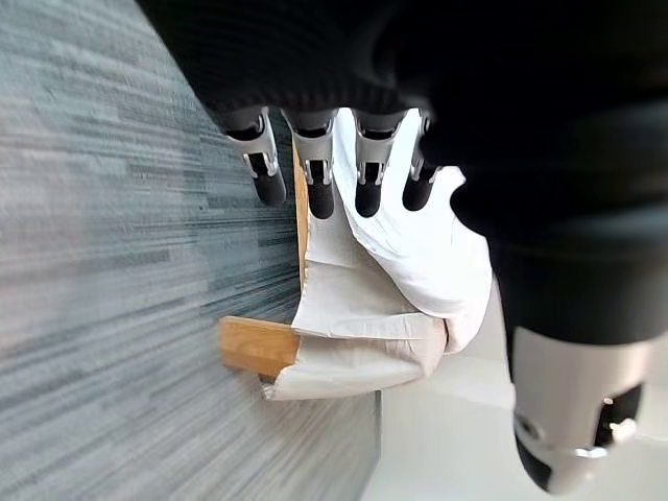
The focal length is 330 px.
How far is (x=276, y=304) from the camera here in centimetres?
90.3

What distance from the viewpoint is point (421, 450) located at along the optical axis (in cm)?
177.7

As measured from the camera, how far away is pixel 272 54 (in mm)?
61

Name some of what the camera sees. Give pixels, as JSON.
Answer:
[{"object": "leg", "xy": [257, 346]}]

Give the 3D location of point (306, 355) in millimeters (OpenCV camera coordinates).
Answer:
(-67, 166, 630)

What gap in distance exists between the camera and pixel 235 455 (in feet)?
2.742

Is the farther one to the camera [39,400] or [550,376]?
[39,400]

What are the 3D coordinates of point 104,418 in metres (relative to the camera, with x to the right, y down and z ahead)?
(-0.398, 0.251, 0.555)

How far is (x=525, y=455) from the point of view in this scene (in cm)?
7.6

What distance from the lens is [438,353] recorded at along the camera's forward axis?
0.603 metres

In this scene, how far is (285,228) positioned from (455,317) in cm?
54.6

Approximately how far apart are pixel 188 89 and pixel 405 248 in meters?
0.527

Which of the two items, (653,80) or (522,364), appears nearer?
(653,80)

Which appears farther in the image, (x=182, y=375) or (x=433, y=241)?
(x=182, y=375)

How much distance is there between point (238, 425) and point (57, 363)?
1.485ft

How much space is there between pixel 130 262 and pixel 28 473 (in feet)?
1.118

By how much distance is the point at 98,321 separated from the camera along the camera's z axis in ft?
1.754

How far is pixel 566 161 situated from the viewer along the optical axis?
45 millimetres
